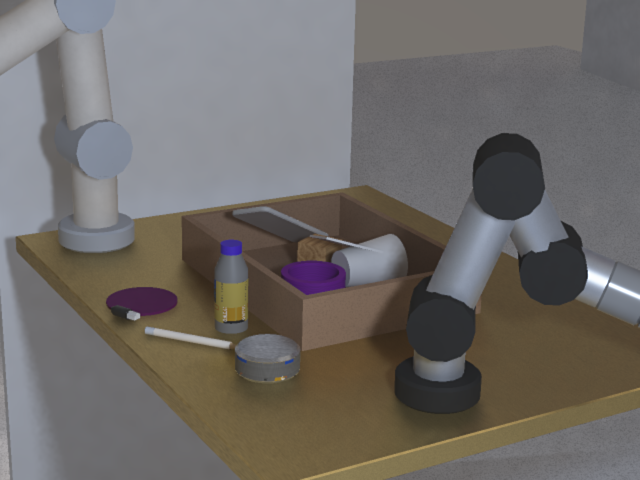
Please give distance of the phone seen at <277, 223> from the pen seen at <189, 338>.
=> 1.1 ft
Estimate the real-world distance between the bottle seen at <231, 289> and the point at <30, 231>.
=> 2.1 ft
is the pen seen at <189, 338> more distant from the lens than the phone seen at <277, 223>
=> No
is the bottle seen at <231, 289> further away than 3 ft from cam
=> Yes
Give the depth of the point at <30, 231> relative to the camera.
=> 7.2 ft
Depth check: which is nearer the camera, the point at <309, 209> or the plug seen at <124, 313>?
=> The plug seen at <124, 313>
The point at <370, 302> — depth?
=> 5.6 ft
What's the depth of the point at <338, 185> in this frame?
=> 8.2 ft
